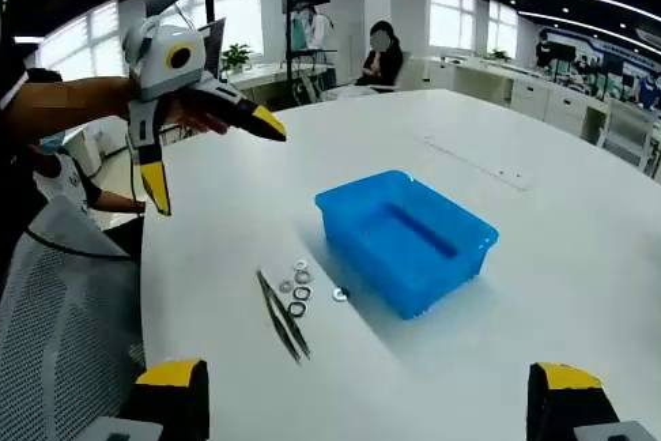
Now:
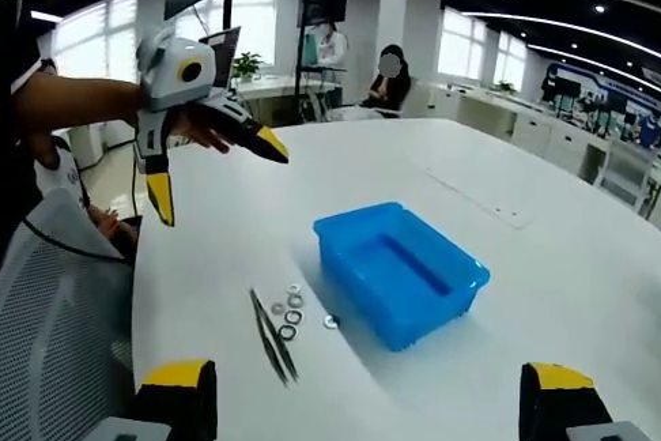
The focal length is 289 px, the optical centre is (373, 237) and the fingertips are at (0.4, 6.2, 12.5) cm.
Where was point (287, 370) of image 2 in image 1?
[298, 347]
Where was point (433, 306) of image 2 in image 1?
[442, 271]
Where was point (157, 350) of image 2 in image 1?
[166, 343]
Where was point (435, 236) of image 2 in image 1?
[441, 200]
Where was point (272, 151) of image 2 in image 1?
[269, 130]
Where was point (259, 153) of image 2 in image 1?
[256, 132]
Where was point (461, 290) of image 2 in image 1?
[470, 252]
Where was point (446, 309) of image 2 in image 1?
[456, 272]
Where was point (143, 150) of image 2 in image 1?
[135, 141]
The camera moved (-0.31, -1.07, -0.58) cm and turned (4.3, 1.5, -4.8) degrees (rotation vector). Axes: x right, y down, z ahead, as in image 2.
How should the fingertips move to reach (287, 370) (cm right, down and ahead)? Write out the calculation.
In image 1: (298, 347)
Lens distortion: too large to triangulate
Estimated depth ≈ 22.3 cm
Right of the camera ≈ -7.4 cm
Down from the camera ≈ 11.5 cm
Offset = (right, down, depth) - fingertips = (-7.4, 11.5, 22.3) - (0.4, 6.2, 12.5) = (-7.8, 5.3, 9.8) cm
Between the fingers? no
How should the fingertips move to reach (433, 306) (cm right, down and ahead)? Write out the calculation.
In image 1: (442, 271)
Lens distortion: too large to triangulate
Estimated depth ≈ 23.1 cm
Right of the camera ≈ 5.0 cm
Down from the camera ≈ 5.8 cm
Offset = (right, down, depth) - fingertips = (5.0, 5.8, 23.1) - (0.4, 6.2, 12.5) = (4.6, -0.4, 10.6) cm
Between the fingers? no
